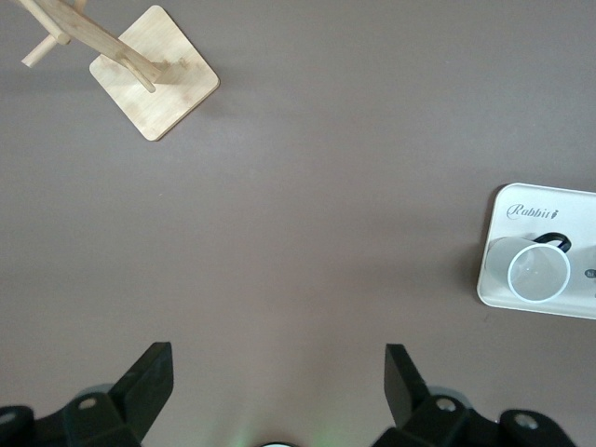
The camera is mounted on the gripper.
1. How long would a straight line from the tray @ <534, 209> to the cup @ <539, 271> be? I need it in cm. Tell me briefly.
Best guess: 10.6 centimetres.
2. is the camera less than 30 centimetres away from the tray @ <534, 209>
No.
3. How far back from the lens is the spot at pixel <94, 201>? I need it in cm. Tell me briefly.
Maybe 64.0 centimetres.
4. What's the distance to the cup @ <539, 271> from the camera position? I need it in cm. Tell me briefly.
Somewhere near 61.0 centimetres.
5. So how far away from us is the spot at pixel <512, 230> in this picture? I need it in cm. Tell me briefly.
Depth: 62.7 centimetres.
6. What's the depth to the spot at pixel <233, 433>? I need it in cm. Tell me briefly.
Its depth is about 70.0 centimetres.
7. Camera distance of the spot at pixel <169, 229>? I need it in cm. Tell me briefly.
I'd say 64.4 centimetres.
8. Please report the distance between the lens and the spot at pixel <74, 351>. I need it in cm. Tell me briefly.
The depth is 68.3 centimetres.
